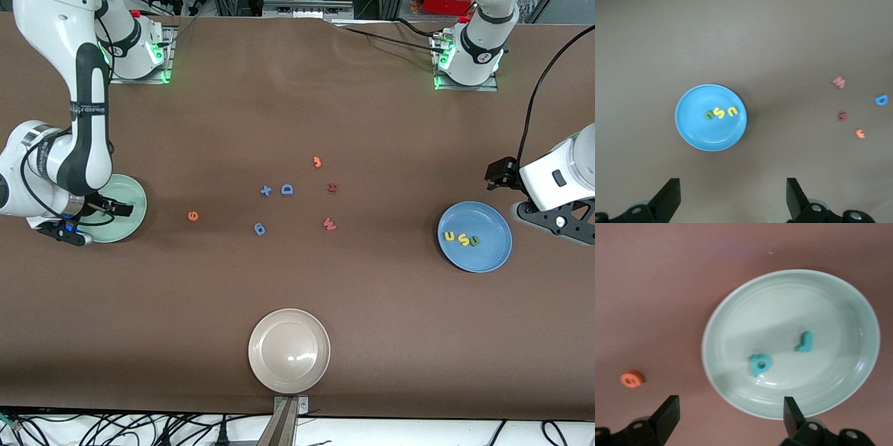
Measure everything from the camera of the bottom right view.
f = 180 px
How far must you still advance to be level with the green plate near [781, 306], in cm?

5.0

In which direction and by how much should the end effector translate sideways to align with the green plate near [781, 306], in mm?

right by 52

